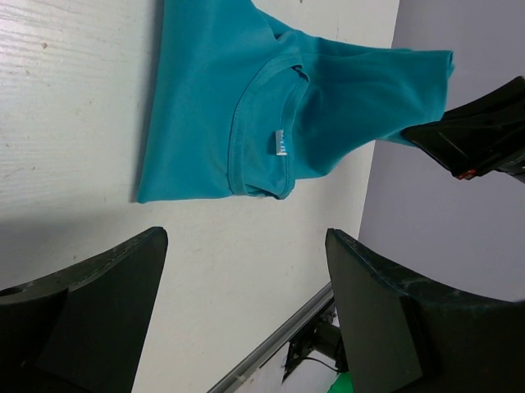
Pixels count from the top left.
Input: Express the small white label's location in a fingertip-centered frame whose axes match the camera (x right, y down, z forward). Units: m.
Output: (0.030, -0.085, 0.190)
